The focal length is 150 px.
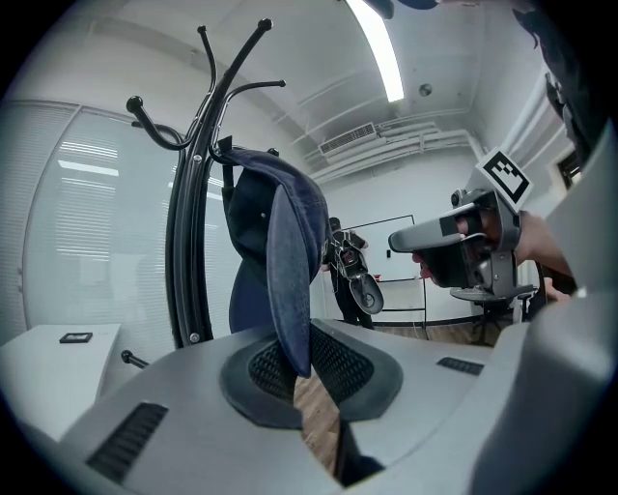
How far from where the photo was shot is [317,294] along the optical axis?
2358mm

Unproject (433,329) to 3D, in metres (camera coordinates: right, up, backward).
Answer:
(1.883, -1.228, -1.619)

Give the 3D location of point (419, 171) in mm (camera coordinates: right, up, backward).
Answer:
(1836, 1251, -1892)

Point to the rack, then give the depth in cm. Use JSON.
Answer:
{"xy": [189, 242], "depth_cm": 15.5}

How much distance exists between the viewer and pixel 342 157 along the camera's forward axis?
2.141 m

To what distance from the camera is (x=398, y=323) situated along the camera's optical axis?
6.676 feet

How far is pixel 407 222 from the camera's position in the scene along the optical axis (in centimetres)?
196.7

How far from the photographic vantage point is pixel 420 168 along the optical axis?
188.2 centimetres

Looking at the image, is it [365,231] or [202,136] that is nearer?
[202,136]

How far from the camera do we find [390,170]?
85.08 inches

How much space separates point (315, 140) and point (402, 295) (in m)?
3.024

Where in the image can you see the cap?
(275, 253)

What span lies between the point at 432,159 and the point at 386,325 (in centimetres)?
292.2

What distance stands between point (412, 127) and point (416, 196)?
3.521 ft

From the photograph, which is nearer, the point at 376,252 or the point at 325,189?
the point at 376,252

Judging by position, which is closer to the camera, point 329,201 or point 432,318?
point 432,318

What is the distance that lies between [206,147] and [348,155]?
97.51 inches

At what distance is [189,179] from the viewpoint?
6.32 inches

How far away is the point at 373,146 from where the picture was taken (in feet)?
6.135
